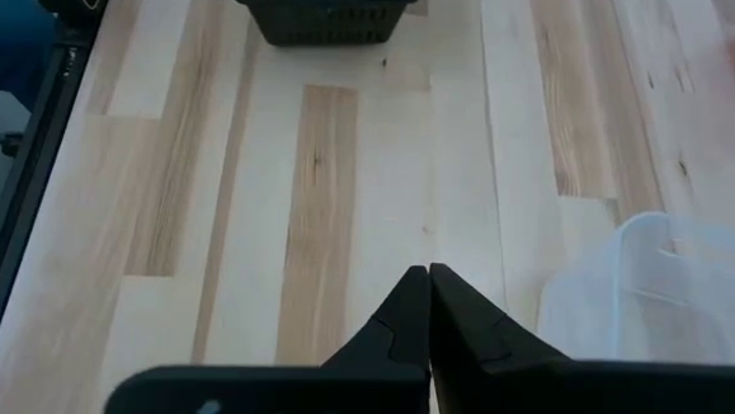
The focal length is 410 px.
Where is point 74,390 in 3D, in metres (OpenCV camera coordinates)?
(-0.151, 0.094, 0.216)

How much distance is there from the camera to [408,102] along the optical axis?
296 mm

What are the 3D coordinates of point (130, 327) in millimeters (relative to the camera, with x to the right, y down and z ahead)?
(-129, 66, 229)

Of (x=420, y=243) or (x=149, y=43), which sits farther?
(x=149, y=43)

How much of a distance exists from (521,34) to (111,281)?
335mm

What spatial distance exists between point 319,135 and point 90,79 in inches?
6.18

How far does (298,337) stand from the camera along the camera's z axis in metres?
0.232

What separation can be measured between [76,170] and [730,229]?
436 mm

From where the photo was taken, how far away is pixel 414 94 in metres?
0.299

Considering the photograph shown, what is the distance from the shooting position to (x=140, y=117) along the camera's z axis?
27.6 cm

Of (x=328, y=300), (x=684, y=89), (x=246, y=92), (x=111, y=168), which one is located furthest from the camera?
(x=684, y=89)

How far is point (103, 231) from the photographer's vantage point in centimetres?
24.7

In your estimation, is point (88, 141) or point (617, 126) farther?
point (617, 126)

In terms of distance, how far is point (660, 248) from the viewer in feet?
0.878

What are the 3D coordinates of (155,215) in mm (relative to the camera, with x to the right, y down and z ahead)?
(-127, 5, 253)

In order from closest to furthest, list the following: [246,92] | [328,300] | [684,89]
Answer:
[328,300], [246,92], [684,89]

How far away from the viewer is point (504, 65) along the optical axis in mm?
315

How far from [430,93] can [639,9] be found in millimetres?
216

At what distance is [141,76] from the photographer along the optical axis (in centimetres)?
28.8

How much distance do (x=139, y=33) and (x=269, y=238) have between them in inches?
7.14

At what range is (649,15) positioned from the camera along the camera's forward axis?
1.144 feet

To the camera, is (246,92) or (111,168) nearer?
(111,168)

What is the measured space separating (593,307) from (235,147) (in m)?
0.249
